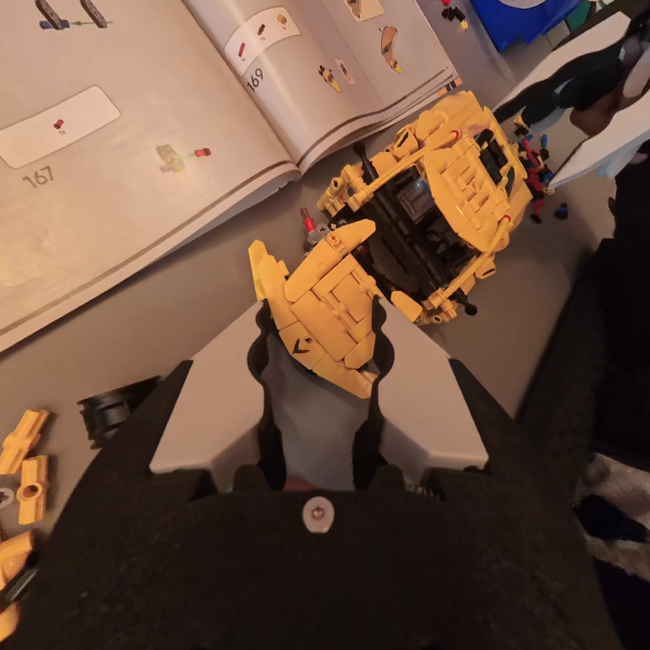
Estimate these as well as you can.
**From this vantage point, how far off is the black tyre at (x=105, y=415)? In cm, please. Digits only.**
10.8

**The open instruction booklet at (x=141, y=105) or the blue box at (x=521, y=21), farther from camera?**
blue box

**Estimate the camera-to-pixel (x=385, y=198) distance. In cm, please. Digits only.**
16.5

